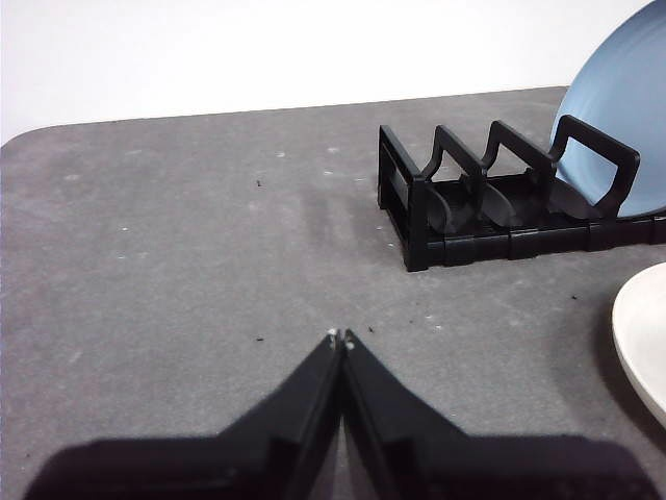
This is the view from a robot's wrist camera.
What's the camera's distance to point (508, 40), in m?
About 0.749 meters.
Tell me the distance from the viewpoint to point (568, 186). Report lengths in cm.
About 42.0 centimeters.
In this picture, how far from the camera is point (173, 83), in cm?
About 70.9 centimeters.
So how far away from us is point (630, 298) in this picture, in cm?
About 29.1 centimeters.
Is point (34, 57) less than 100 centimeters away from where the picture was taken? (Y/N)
Y.
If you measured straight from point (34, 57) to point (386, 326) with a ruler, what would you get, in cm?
About 65.9 centimeters.
